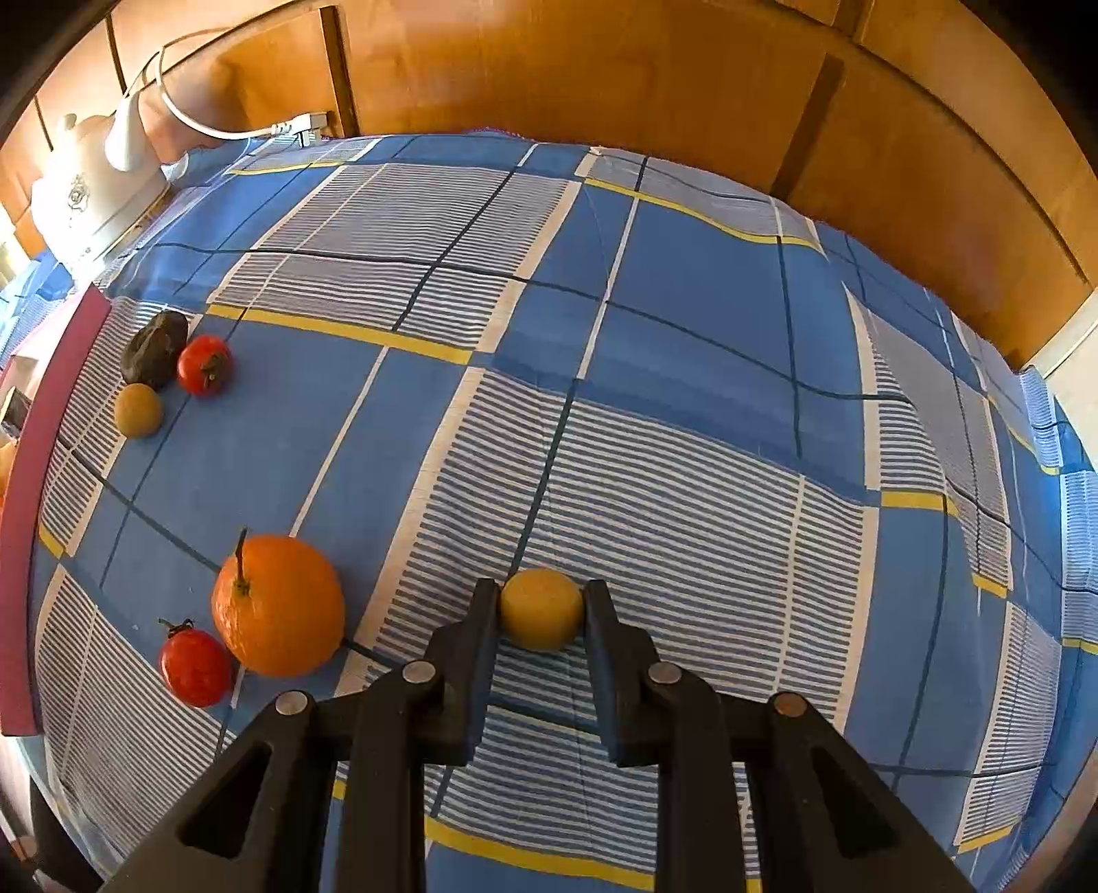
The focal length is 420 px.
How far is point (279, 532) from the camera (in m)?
0.126
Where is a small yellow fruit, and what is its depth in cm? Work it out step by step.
Position in the image: (543, 608)
Opposite edges: (541, 568), (541, 652)
Apparent span = 652 − 568 = 84 px
Physical span ≈ 2.3 cm
Distance from the camera = focal length × physical span ÷ apparent span = 420 × 2.3 ÷ 84 = 11.5 cm
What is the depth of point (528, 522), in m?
0.131
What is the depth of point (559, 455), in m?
0.141
